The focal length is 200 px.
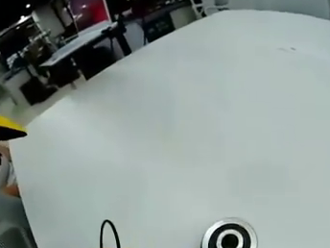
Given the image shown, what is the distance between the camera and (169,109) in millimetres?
308

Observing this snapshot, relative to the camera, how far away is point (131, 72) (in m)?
0.493

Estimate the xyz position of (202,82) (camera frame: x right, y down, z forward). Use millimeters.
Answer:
(68, -73, 349)

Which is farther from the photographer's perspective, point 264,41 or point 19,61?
point 19,61

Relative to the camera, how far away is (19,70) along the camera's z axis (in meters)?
2.928

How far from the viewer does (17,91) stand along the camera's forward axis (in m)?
2.960

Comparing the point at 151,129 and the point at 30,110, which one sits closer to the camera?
the point at 151,129

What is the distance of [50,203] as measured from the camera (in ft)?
0.689

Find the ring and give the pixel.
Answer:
(105, 234)

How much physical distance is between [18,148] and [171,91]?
1.131 feet

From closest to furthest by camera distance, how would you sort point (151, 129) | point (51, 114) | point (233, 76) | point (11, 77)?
1. point (151, 129)
2. point (233, 76)
3. point (51, 114)
4. point (11, 77)

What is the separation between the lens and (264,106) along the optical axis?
25.5cm

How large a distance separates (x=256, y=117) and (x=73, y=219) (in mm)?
251

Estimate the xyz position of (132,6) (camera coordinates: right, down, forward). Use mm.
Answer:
(-340, -1605, 2405)

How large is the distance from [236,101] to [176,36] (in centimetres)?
49.3

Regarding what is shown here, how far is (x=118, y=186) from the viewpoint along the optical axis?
210mm

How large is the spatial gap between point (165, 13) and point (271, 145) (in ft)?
7.085

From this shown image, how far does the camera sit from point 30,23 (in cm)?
360.6
